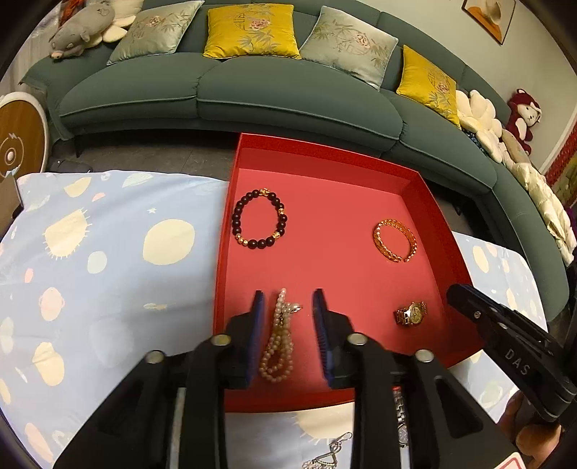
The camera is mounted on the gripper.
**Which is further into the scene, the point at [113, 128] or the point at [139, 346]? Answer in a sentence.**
When the point at [113, 128] and the point at [139, 346] are compared by camera distance, the farther is the point at [113, 128].

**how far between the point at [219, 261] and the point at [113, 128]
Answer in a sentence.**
The 3D distance between the point at [219, 261] and the point at [113, 128] comes to 0.910 meters.

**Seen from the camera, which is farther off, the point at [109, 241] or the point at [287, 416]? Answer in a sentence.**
Of the point at [109, 241] and the point at [287, 416], the one farther from the camera is the point at [109, 241].

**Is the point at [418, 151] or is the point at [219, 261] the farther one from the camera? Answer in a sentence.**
Given the point at [418, 151] and the point at [219, 261], the farther one from the lens is the point at [418, 151].

